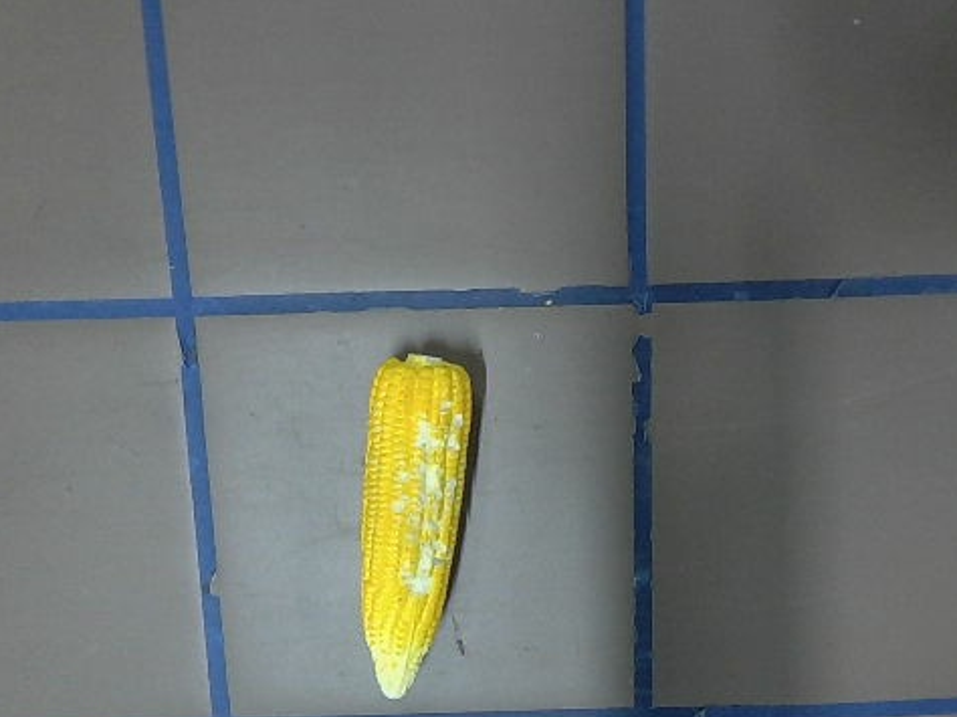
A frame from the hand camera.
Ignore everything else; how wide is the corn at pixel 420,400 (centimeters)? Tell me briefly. Maybe 4.8 cm.
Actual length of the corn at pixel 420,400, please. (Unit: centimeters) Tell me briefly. Around 18.5 cm long.
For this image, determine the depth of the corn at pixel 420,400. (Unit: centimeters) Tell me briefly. I'd say 45.9 cm.
